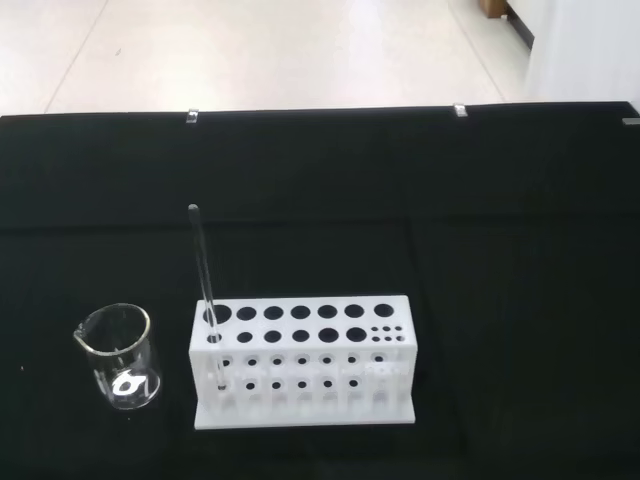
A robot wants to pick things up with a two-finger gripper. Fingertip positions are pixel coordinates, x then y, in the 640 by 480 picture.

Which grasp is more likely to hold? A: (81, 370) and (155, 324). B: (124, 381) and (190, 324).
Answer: A

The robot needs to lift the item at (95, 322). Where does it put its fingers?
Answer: [[72, 362], [162, 332]]

